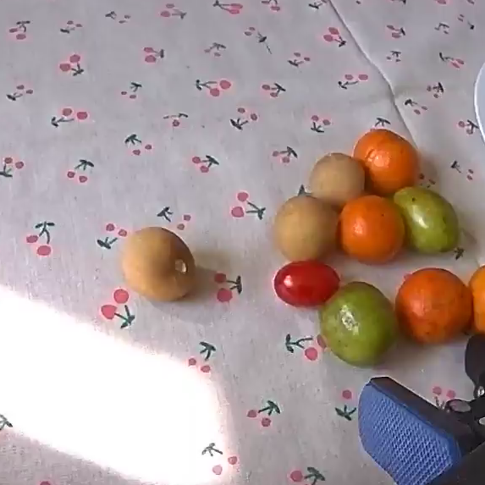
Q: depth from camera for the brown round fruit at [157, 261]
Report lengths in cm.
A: 23.7 centimetres.
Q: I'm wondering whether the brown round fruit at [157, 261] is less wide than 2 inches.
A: Yes.
